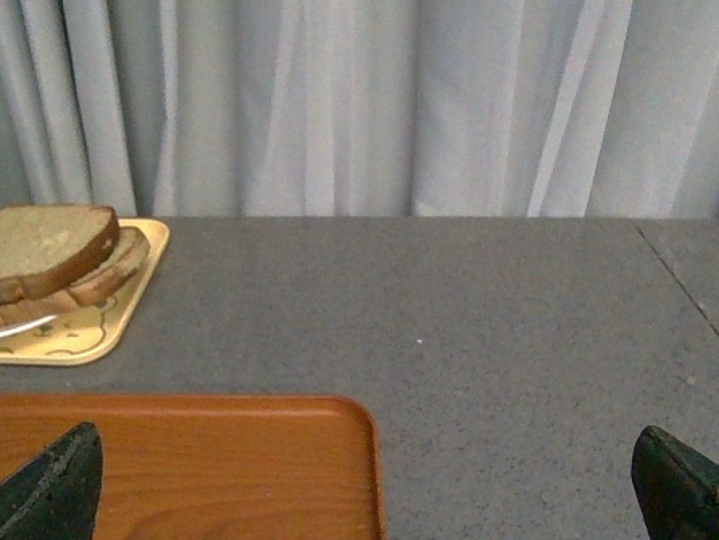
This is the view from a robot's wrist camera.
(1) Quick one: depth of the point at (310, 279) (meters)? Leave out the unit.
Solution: 0.593
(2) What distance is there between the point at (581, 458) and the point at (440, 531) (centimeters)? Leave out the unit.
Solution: 11.3
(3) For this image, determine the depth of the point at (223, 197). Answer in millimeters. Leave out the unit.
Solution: 701
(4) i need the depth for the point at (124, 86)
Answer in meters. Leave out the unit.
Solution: 0.629
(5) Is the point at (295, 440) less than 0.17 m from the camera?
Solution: Nope
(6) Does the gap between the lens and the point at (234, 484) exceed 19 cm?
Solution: Yep
